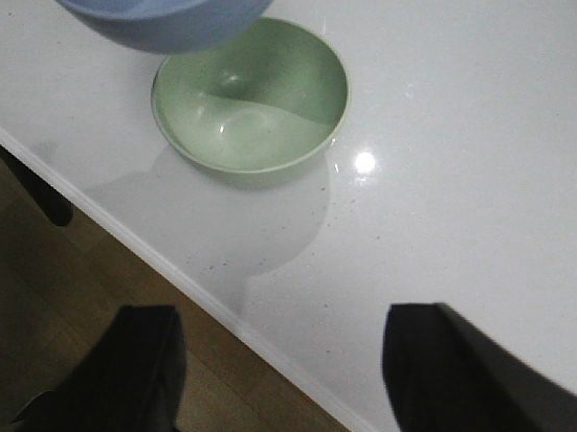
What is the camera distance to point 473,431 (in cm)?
7.8

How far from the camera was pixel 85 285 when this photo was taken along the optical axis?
46.85 inches

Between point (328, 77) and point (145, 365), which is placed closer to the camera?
point (145, 365)

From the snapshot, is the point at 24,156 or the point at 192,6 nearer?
the point at 192,6

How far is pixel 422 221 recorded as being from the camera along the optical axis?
0.365 meters

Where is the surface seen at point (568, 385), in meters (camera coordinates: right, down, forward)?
(0.166, 0.100, 0.316)

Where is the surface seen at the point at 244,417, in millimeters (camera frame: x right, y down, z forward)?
(-89, 407, 1053)

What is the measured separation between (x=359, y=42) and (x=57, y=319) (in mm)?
998

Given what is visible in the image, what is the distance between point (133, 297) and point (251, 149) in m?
0.894

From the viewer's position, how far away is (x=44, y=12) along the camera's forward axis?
1.487 feet

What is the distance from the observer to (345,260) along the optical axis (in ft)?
1.150

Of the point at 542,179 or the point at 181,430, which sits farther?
the point at 181,430

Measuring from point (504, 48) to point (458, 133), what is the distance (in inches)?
3.97

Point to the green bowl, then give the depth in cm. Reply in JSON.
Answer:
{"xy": [249, 96], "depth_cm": 39.9}

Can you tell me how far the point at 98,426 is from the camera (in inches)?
2.96

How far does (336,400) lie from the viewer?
0.312 metres

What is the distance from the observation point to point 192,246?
1.161ft

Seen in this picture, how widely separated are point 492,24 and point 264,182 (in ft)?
0.873
